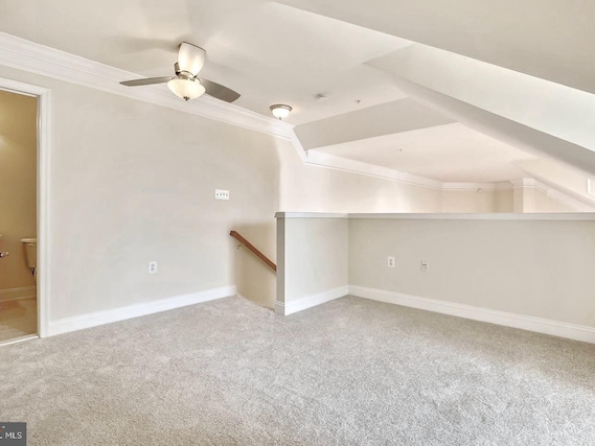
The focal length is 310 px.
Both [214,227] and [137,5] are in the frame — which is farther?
[214,227]

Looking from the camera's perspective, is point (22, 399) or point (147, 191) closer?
point (22, 399)

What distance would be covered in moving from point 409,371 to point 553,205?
27.5ft

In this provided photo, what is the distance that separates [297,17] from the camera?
204 cm

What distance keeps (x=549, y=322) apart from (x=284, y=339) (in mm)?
2245

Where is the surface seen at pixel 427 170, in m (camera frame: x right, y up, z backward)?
(2.93, 1.18, -7.05)

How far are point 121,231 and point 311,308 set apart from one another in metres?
2.04

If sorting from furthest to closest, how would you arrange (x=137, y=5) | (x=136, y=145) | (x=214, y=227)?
(x=214, y=227)
(x=136, y=145)
(x=137, y=5)

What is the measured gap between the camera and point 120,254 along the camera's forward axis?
9.41 feet

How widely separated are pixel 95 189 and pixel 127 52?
3.93 feet

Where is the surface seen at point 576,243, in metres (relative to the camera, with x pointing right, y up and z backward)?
(2.27, -0.17, -2.57)

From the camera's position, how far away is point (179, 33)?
2213 millimetres

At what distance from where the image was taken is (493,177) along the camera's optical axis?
25.2ft

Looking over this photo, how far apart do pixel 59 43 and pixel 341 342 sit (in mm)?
3204

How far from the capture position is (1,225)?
3558mm

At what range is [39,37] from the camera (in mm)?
2256

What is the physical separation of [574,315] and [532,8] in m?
2.62

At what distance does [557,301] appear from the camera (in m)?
2.64

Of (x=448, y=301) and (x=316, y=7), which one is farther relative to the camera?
(x=448, y=301)

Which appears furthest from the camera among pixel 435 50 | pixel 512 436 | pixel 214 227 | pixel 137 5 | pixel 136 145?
pixel 214 227

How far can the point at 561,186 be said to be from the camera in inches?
220

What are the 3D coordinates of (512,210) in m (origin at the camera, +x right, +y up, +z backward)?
(5.88, 0.34, -8.58)

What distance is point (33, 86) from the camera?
239cm
